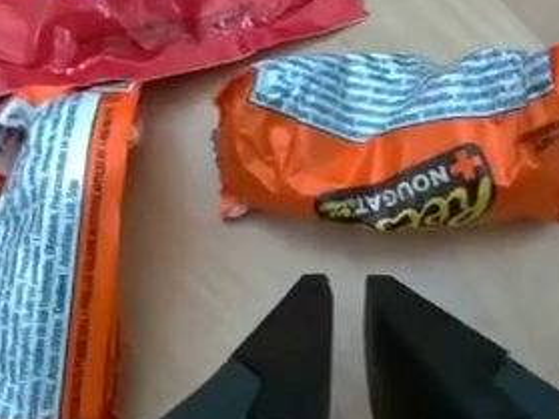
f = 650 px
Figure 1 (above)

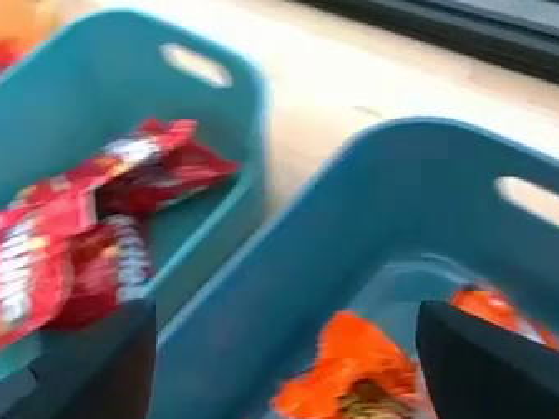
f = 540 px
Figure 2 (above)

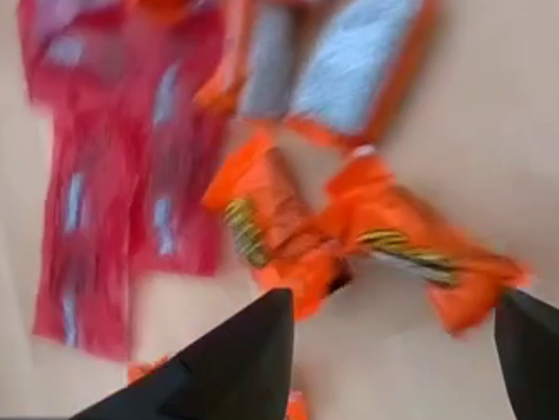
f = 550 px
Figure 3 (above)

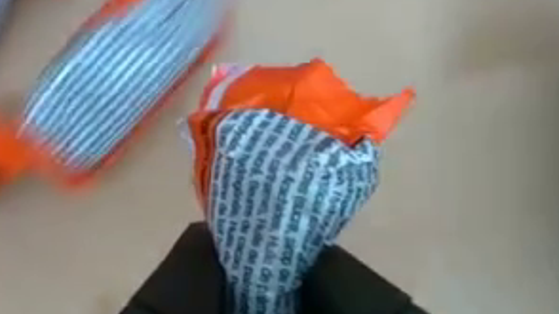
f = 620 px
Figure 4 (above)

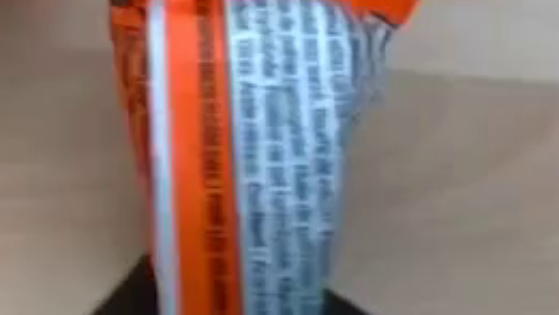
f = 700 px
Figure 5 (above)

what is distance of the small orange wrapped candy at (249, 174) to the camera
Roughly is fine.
7 cm
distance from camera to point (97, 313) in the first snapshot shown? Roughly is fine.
11 cm
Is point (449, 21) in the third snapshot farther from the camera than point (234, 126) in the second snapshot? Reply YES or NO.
NO
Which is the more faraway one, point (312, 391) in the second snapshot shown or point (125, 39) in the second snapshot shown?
point (125, 39) in the second snapshot shown
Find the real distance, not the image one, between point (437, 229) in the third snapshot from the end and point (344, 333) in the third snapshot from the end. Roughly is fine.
6 cm
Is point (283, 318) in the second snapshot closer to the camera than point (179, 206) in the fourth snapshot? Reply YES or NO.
NO
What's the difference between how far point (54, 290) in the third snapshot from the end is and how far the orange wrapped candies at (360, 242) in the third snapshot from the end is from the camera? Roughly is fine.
11 cm
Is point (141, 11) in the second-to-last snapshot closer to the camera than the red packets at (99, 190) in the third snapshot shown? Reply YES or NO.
YES
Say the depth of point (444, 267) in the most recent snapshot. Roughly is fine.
11 cm
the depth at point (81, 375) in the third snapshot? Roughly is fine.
27 cm
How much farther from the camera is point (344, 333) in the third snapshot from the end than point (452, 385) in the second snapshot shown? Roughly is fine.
11 cm
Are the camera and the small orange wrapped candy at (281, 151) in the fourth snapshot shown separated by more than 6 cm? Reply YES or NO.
YES
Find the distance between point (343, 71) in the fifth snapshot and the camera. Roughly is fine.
7 cm
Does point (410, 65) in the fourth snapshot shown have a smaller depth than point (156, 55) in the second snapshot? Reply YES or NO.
YES
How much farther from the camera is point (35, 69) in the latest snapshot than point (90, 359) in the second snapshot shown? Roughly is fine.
2 cm
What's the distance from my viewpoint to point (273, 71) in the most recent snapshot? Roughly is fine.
7 cm
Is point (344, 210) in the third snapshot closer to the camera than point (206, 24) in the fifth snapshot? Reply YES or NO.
NO
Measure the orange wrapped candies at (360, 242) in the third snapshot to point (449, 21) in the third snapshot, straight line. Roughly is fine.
8 cm
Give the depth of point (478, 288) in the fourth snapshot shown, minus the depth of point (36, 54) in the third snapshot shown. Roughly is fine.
-8 cm
